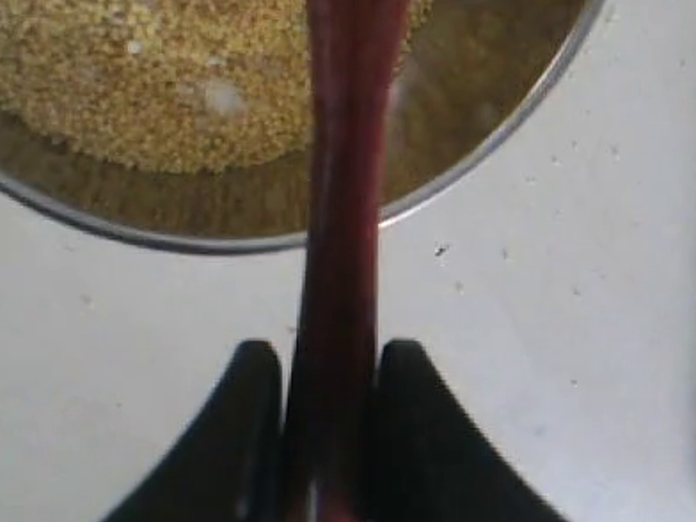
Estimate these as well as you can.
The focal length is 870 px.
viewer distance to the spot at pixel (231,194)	171 mm.
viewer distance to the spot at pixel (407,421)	96 mm.
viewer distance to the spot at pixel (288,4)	169 mm.
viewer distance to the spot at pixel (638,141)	258 mm.
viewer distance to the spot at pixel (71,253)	217 mm.
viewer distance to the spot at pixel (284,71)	173 mm.
